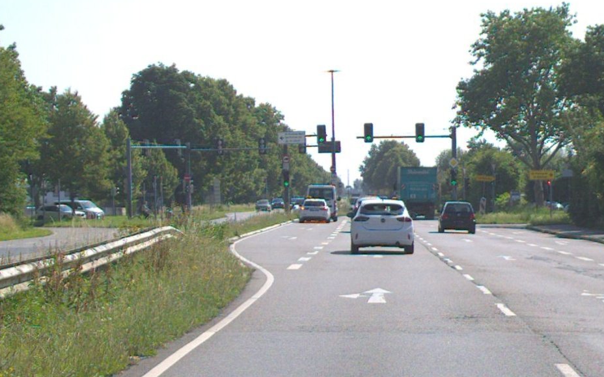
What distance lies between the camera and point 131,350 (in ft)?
64.6

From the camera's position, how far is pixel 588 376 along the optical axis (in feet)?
62.6

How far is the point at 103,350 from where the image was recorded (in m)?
20.0

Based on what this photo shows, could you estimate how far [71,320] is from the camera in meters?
21.1
